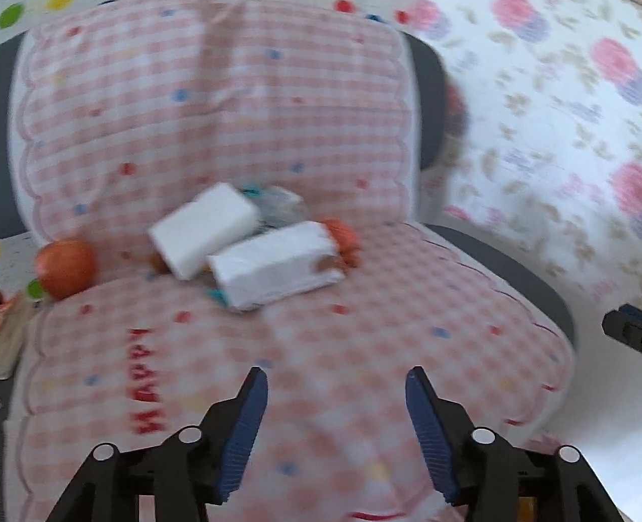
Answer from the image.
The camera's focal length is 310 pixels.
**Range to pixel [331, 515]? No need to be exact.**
5 in.

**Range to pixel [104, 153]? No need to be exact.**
11 in.

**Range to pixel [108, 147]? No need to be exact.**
11 in.

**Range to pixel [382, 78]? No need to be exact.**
16 in.

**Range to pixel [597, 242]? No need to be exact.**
18 in.

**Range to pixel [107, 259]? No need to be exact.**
13 in.

